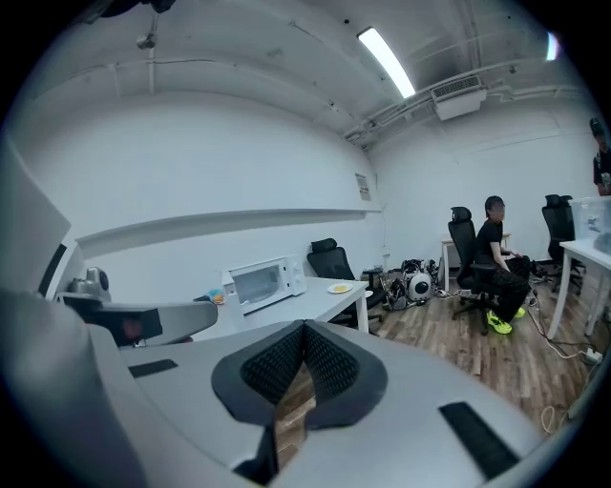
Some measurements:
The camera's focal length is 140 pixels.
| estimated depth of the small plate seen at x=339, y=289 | 835 mm |
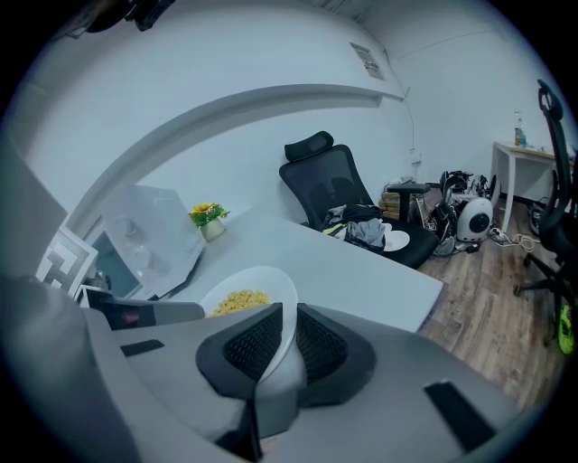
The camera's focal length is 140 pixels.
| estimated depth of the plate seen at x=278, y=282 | 142 mm |
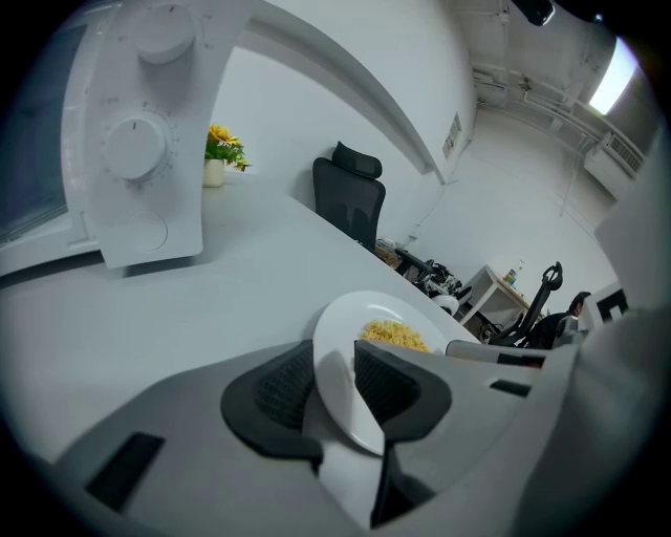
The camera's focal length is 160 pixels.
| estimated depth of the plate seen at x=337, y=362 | 106 mm |
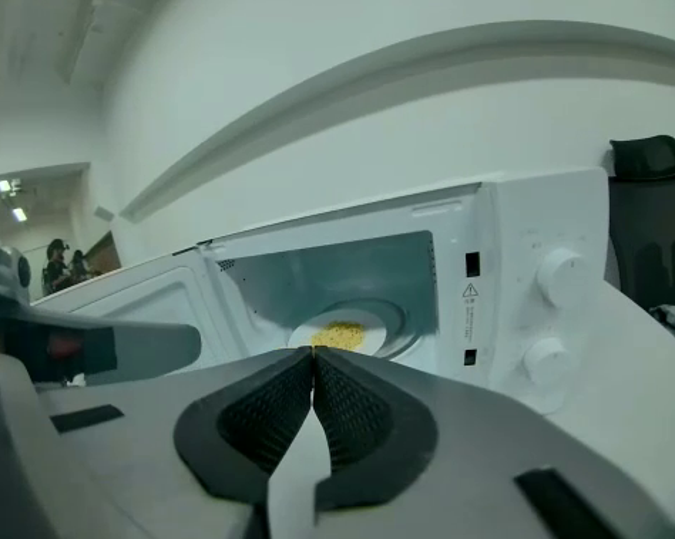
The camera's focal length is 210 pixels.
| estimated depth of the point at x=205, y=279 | 271 mm |
